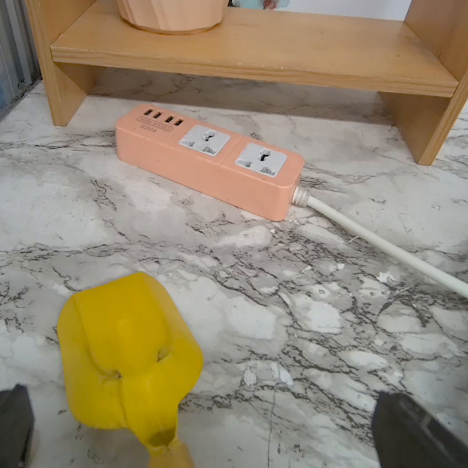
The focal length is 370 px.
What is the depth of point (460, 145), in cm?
38.2
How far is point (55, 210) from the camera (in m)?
0.28
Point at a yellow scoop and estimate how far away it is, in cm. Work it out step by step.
Pixel: (130, 352)
Opposite edges: (72, 413), (184, 395)
Size in pixels = sqrt((184 - 72)^2 + (413 - 395)^2) = 113 px
Physical size: about 5.0 cm
Distance from the camera = focal length * physical size / size in pixels = 370 * 5.0 / 113 = 16.4 cm
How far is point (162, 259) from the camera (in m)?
0.25
